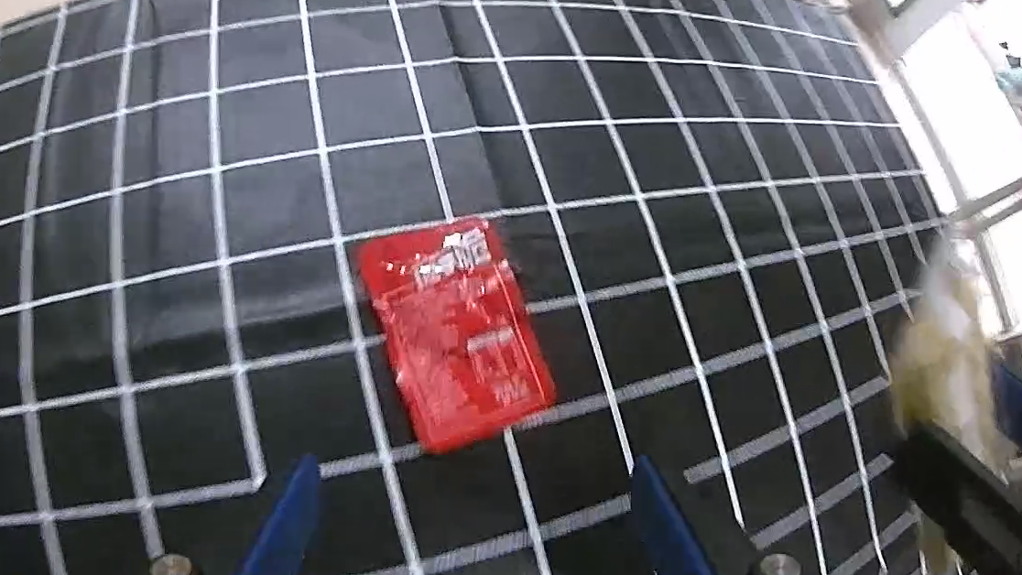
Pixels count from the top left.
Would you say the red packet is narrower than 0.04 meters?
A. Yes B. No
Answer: B
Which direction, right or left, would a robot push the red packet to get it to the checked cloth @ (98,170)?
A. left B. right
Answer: A
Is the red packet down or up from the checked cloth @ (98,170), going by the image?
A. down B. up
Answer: A
